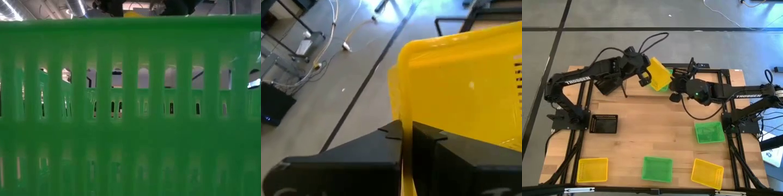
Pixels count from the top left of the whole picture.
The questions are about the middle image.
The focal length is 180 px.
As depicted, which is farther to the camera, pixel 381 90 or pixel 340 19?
pixel 340 19

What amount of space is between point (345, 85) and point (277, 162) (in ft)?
3.69

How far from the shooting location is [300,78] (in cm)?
248.6

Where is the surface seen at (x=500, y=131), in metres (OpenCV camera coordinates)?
(0.113, 0.035, 0.183)

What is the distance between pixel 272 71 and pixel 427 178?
3.00 m

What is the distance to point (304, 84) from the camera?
2478 millimetres

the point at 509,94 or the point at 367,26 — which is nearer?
the point at 509,94

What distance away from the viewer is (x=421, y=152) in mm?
70

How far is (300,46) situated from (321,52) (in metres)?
0.41

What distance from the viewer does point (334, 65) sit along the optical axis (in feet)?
7.76

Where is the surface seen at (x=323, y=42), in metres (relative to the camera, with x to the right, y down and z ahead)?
(-1.083, -0.874, 2.768)

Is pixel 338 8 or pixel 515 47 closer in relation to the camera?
pixel 515 47

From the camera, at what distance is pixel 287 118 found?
2243 millimetres

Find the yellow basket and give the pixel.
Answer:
(399, 116)

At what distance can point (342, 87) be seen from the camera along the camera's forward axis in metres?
2.03

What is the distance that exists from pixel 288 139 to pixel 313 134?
1.270 feet

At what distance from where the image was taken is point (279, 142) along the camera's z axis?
205.6 centimetres

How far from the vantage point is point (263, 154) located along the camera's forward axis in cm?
206.7
